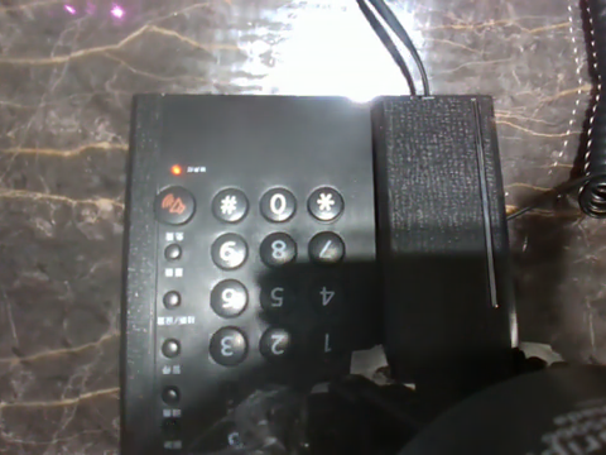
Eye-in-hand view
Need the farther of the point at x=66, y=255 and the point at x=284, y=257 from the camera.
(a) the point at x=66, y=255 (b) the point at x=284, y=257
(a)
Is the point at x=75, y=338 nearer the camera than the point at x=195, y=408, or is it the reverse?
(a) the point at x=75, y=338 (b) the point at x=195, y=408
(b)
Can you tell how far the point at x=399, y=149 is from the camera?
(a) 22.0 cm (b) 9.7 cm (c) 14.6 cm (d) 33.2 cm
(a)
